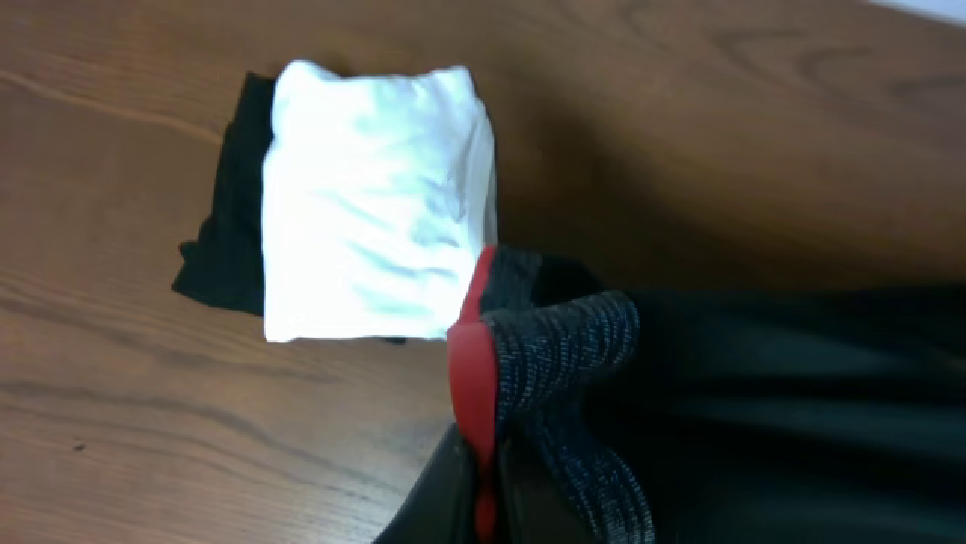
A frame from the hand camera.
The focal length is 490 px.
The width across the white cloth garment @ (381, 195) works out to 188 mm.
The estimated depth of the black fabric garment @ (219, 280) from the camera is 376 mm.
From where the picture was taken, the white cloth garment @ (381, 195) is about 380 mm away.
